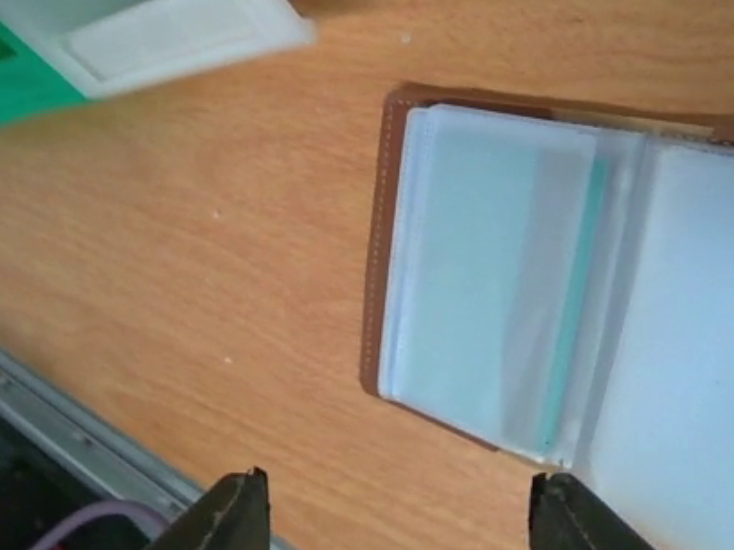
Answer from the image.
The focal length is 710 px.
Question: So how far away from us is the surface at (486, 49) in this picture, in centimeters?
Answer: 20.4 centimeters

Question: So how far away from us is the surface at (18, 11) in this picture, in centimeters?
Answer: 25.4 centimeters

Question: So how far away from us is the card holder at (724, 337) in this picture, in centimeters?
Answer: 16.0 centimeters

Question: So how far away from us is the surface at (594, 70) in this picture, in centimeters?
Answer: 18.4 centimeters

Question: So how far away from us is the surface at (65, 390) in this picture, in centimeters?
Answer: 39.7 centimeters

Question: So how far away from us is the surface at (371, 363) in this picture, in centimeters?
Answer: 24.7 centimeters

